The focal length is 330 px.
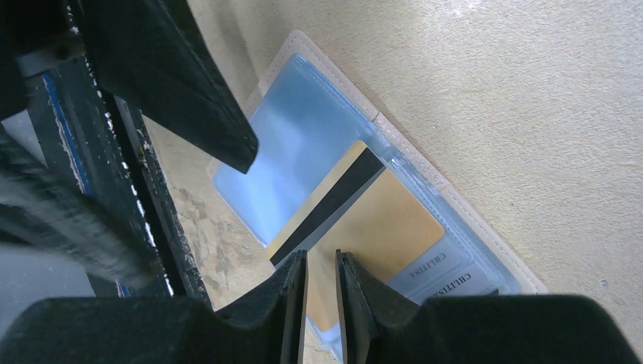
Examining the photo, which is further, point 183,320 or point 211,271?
point 211,271

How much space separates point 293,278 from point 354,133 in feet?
0.232

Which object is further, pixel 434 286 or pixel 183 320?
pixel 434 286

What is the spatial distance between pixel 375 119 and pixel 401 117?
0.038ft

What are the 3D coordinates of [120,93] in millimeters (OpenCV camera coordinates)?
(-85, -38, 133)

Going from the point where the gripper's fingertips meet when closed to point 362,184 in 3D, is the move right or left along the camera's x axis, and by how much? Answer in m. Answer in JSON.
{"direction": "right", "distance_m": 0.018}

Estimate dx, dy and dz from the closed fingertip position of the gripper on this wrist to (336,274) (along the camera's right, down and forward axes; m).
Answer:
(0.007, 0.006, 0.009)

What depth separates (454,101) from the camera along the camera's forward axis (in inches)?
5.30

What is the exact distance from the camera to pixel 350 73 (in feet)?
0.504

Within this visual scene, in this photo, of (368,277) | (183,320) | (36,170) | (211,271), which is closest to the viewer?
(183,320)

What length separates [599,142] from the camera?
115 mm

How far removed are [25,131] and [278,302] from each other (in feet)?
1.198

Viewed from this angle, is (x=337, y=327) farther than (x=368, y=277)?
Yes

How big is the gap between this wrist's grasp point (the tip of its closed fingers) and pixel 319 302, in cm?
3.1

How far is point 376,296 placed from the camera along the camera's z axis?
0.090 metres

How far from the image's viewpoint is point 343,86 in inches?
6.12

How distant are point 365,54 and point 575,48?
7.8 cm

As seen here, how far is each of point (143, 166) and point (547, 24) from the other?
25.7 centimetres

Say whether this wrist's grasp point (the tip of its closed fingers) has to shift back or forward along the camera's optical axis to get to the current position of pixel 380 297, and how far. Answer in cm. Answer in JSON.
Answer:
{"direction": "back", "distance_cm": 5.9}

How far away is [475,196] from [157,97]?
134 millimetres

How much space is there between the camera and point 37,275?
0.360 m

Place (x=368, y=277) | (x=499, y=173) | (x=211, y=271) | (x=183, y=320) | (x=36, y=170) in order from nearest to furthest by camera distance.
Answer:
1. (x=183, y=320)
2. (x=36, y=170)
3. (x=368, y=277)
4. (x=499, y=173)
5. (x=211, y=271)

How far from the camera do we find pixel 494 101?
128 mm

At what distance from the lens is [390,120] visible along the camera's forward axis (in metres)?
0.149

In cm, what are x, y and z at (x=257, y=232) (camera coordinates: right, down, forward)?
(-4.0, 2.7, 18.8)

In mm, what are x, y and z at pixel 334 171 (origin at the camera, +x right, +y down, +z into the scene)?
(3, -7, 152)

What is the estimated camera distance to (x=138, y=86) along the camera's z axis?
0.126 meters
